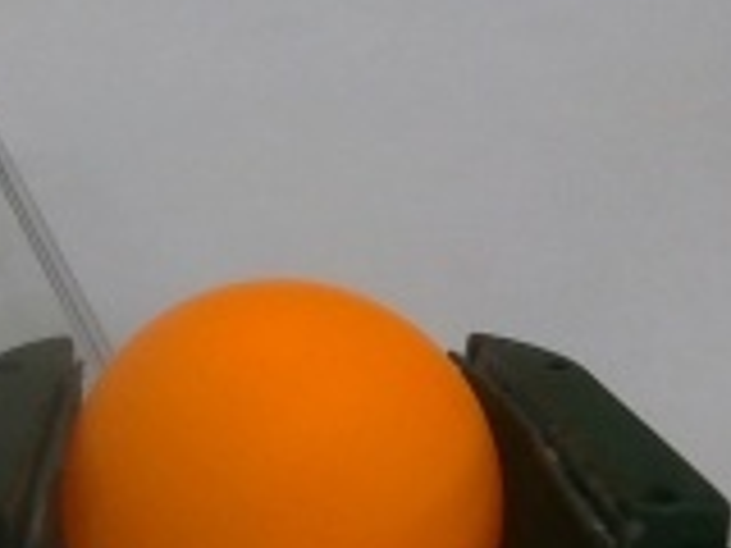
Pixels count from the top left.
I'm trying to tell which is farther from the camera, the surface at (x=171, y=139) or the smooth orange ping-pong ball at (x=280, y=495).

surface at (x=171, y=139)

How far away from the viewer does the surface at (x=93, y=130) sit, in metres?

0.267

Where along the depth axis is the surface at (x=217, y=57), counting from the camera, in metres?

0.303

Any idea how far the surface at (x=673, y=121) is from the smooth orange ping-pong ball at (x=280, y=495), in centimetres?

31.3

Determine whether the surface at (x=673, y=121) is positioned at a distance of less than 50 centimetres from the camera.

yep

